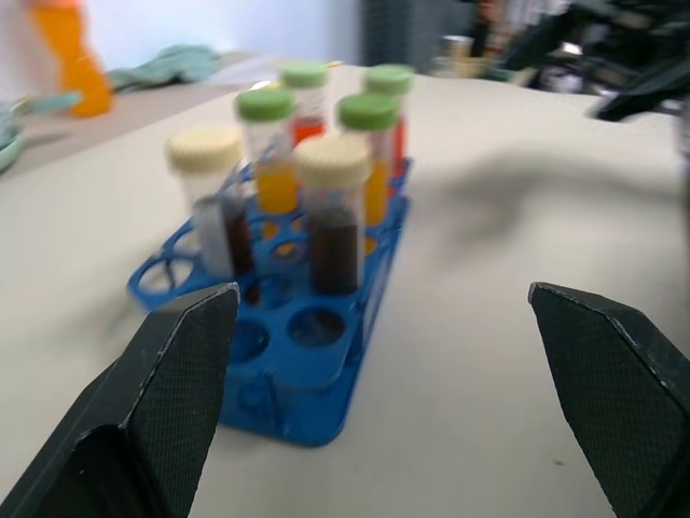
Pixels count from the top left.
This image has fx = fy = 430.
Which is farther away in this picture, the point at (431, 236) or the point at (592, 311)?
The point at (431, 236).
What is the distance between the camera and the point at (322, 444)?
201 mm.
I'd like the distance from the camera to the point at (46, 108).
486 mm.
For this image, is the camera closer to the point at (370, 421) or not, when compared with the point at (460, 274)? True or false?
True.
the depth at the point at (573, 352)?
84 mm.
